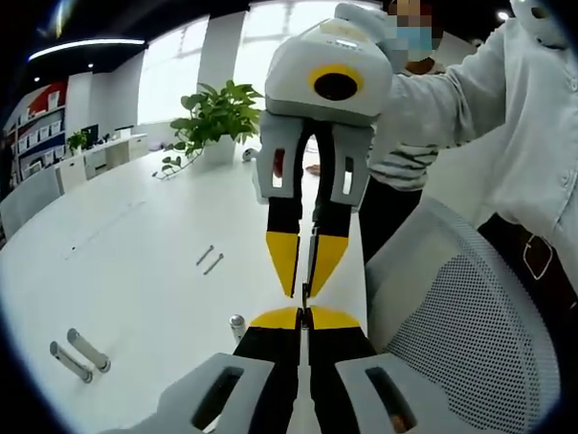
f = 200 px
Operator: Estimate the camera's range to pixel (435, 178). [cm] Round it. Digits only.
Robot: 179
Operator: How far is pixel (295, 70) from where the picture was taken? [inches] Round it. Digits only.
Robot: 3
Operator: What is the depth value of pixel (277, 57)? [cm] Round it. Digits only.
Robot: 8
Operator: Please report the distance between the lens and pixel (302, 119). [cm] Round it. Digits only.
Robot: 13
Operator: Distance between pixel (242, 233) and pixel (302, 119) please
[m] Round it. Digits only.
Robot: 0.29
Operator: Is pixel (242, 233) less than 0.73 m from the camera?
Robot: yes
